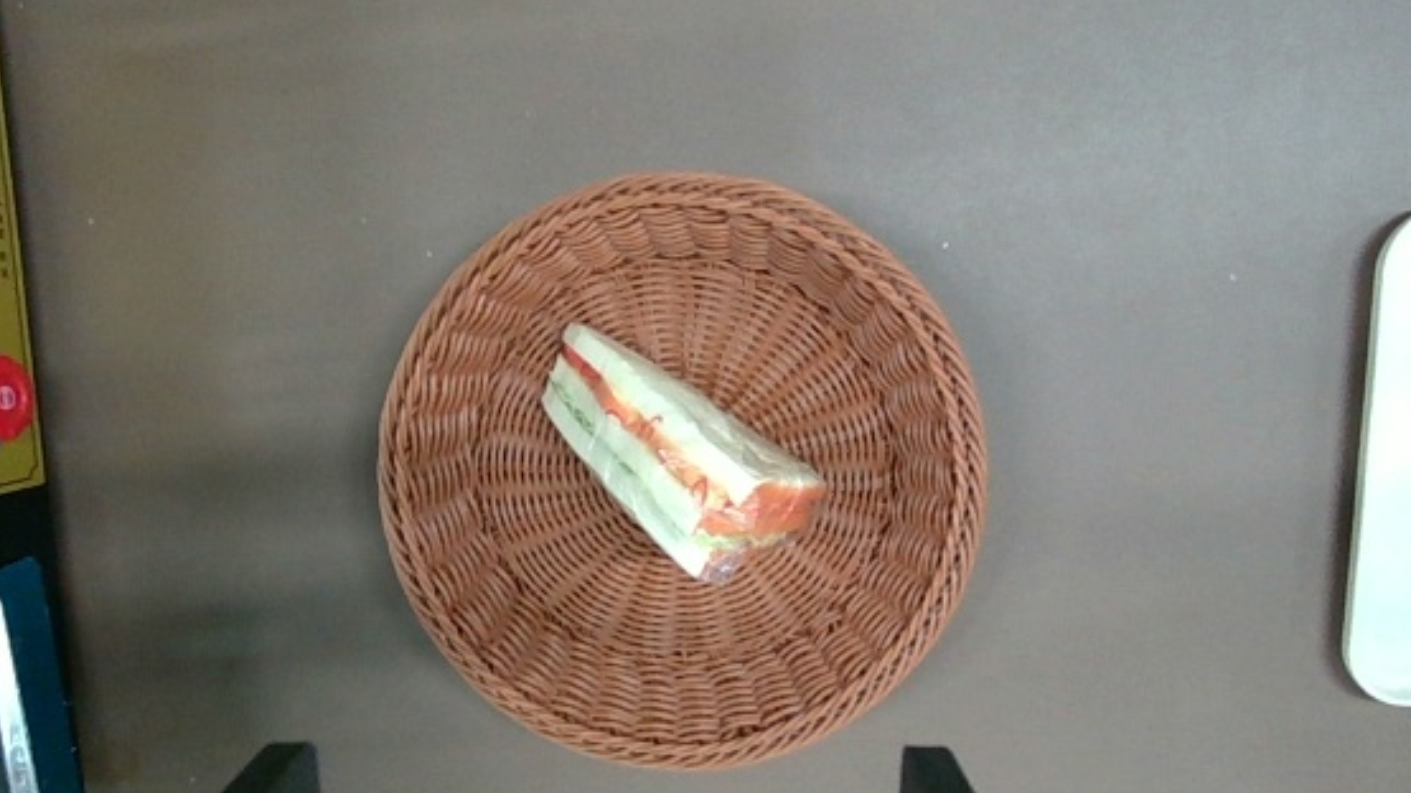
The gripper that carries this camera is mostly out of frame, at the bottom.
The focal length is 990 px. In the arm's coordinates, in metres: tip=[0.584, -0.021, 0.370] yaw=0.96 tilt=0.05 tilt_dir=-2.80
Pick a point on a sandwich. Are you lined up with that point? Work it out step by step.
Sandwich: at (680, 458)
Going straight down, the gripper lands at: (685, 490)
Gap right in the image ≈ -0.003 m
Gap up in the image ≈ 0.011 m
Image right, in the arm's axes = (cos(yaw), sin(yaw)) = (cos(0.96), sin(0.96)) = (0.574, 0.819)
Image up, in the arm's axes = (-sin(yaw), cos(yaw)) = (-0.819, 0.574)
Move = gap right · image right + gap up · image up = -0.003 · (0.574, 0.819) + 0.011 · (-0.819, 0.574) = (-0.011, 0.004) m
Goal = tip + move = (0.584, -0.021) + (-0.011, 0.004) = (0.573, -0.017) m
Distance to move = √((-0.011)² + 0.004²) = 0.012 m
Lined up (within 0.02 m)? 0.012 < 0.02, so yes
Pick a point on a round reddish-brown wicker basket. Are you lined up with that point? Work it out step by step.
Round reddish-brown wicker basket: at (443, 484)
Going straight down, the gripper lands at: (685, 490)
Gap right in the image ≈ -0.129 m
Gap up in the image ≈ -0.013 m
Image right, in the arm's axes = (cos(yaw), sin(yaw)) = (cos(0.96), sin(0.96)) = (0.574, 0.819)
Image up, in the arm's axes = (-sin(yaw), cos(yaw)) = (-0.819, 0.574)
Move = gap right · image right + gap up · image up = -0.129 · (0.574, 0.819) + (-0.013) · (-0.819, 0.574) = (-0.063, -0.113) m
Goal = tip + move = (0.584, -0.021) + (-0.063, -0.113) = (0.521, -0.134) m
Distance to move = √((-0.063)² + (-0.113)²) = 0.129 m
Lined up (within 0.02 m)? 0.129 ≥ 0.02, so no
